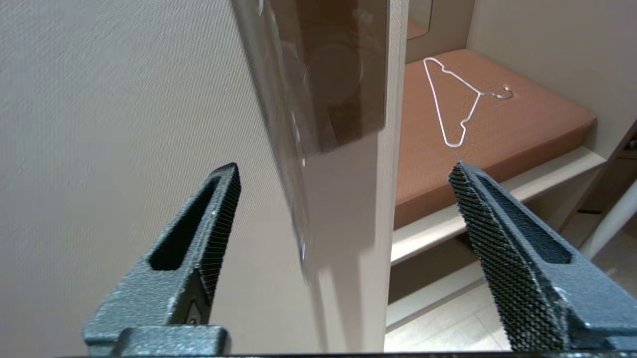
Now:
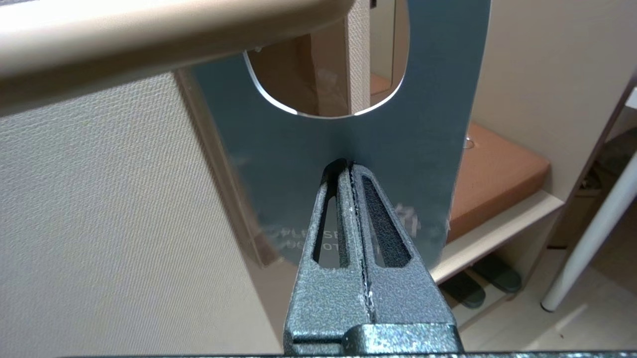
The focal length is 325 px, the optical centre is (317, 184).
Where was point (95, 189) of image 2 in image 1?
[140, 58]
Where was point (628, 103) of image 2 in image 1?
out of view
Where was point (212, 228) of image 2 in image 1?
[246, 119]
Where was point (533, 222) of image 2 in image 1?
[568, 178]
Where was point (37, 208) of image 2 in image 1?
[88, 70]
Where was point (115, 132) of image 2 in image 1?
out of view
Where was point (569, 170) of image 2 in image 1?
[616, 125]
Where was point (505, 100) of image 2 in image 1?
[553, 46]
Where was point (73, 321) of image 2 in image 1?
[122, 196]
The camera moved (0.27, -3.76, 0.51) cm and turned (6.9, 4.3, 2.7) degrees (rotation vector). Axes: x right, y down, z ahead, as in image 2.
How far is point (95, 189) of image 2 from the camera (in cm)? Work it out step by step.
Same point in image 1: (140, 58)
Lens distortion: small
Without the rotation = (140, 58) rotated by (-6.9, -4.3, -2.7) degrees = (109, 106)
Shift in y = 106 - 189 = -83 px
Pixels from centre = 106 - 184 = -78 px
Depth = (focal length * move down - pixels from centre * move ahead) / shift = (325 * (-3.76) - (-78) * 0.51) / (-83) = (-1222 - (-39.78)) / (-83) = -1182.22 / (-83) = 14.2 cm
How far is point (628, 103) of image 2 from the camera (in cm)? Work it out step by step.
Same point in image 1: out of view, so can't triangulate
Estimated depth: about 59.8 cm
